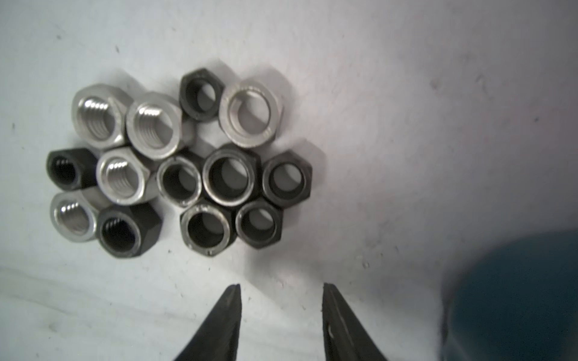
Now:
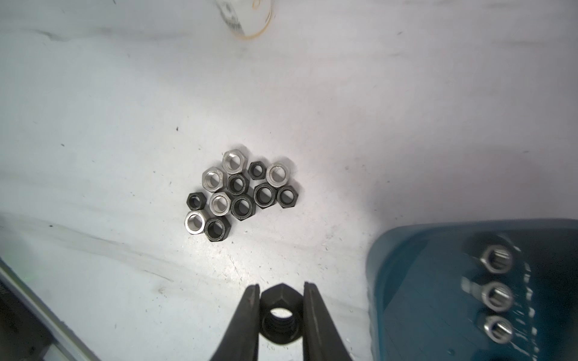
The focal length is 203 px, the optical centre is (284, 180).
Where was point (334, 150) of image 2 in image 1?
[408, 33]
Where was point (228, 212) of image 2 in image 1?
[144, 196]
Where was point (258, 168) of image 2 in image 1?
[208, 90]
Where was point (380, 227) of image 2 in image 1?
[489, 226]
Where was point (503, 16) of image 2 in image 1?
out of view
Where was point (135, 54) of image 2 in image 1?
out of view
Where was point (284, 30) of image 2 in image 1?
out of view
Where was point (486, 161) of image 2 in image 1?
out of view
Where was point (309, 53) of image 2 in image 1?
out of view
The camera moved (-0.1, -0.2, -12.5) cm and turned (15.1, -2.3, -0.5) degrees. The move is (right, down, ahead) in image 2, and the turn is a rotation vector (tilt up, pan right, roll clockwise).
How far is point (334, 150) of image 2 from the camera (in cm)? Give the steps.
Match in image 1: (408, 33)
Lens distortion: small, but non-square pixels can throw off triangulation
Depth ≈ 21.3 cm
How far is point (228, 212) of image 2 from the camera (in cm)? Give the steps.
Match in image 1: (144, 196)
Lens distortion: small
Corrected for the turn = (144, 196) rotated by (-15.1, 2.3, 0.5) degrees = (148, 250)
Disparity in x = 148 - 228 = -80 px
Pixels from centre = 148 - 284 = -136 px
Depth = (focal length × move right - pixels from centre × move ahead) / disparity = (203 × (-0.1) - (-136) × (-12.5)) / (-80) = (-20.3 - 1700) / (-80) = -1720.3 / (-80) = 21.5 cm
